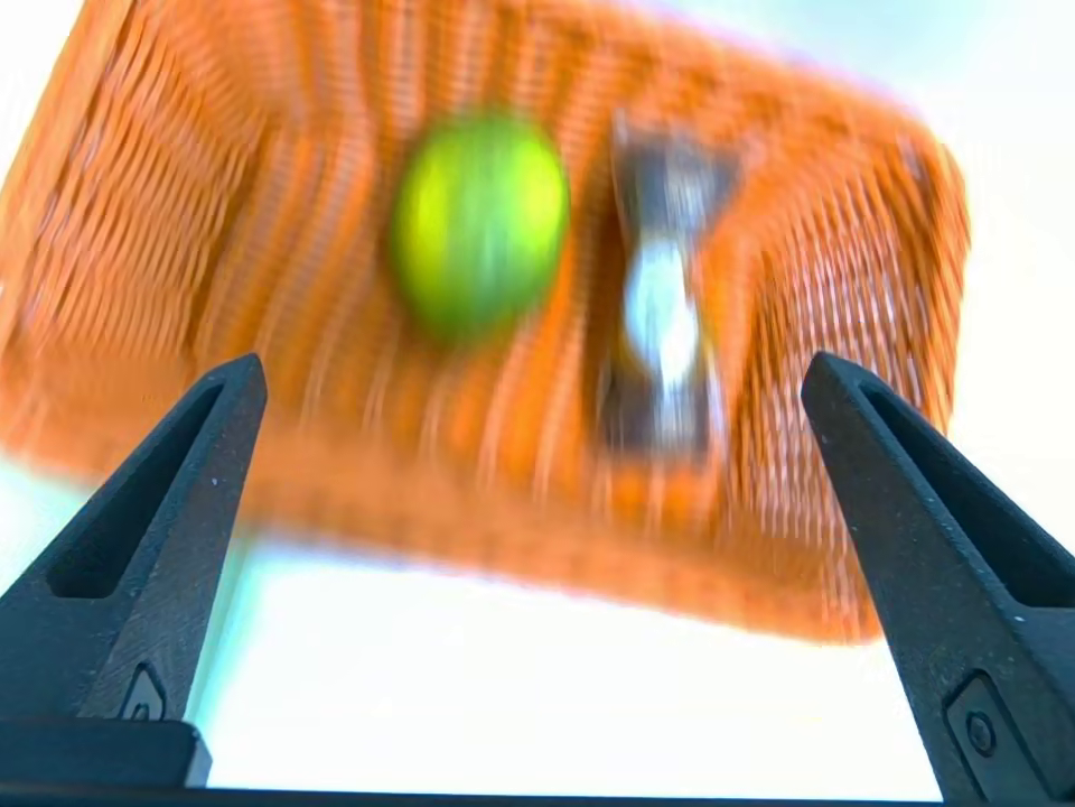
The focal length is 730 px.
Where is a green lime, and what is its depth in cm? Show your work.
Location: (480, 205)
Endpoints: (452, 340), (504, 114)
Apparent span = sqrt((504 - 452)^2 + (340 - 114)^2) = 232 px
Physical span: about 7.8 cm
Distance = focal length * physical span / apparent span = 730 * 7.8 / 232 = 24.5 cm
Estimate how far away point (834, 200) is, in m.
0.272
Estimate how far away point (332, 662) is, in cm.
27.2
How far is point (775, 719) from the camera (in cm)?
29.3
